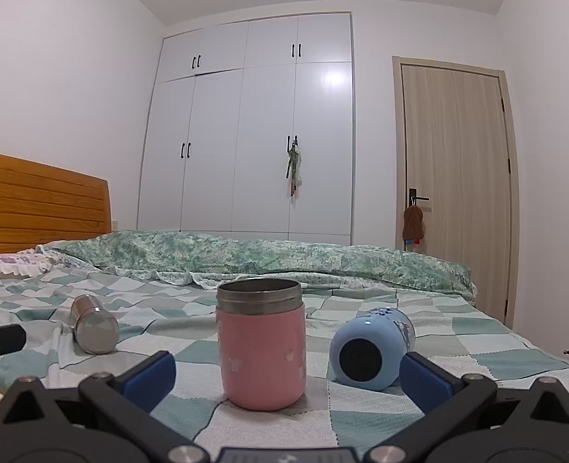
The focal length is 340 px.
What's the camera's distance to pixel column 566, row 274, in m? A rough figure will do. Around 1.4 meters.
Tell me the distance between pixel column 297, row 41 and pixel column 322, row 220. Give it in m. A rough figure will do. Around 1.5 meters.
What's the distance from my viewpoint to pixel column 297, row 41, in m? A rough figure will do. Around 2.5 meters.
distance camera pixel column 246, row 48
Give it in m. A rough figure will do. Around 2.5 meters.
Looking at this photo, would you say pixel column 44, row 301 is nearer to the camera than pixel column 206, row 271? Yes.
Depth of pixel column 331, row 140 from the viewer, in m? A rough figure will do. Around 2.3 meters.
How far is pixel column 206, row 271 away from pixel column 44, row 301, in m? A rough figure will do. Around 0.6 meters.
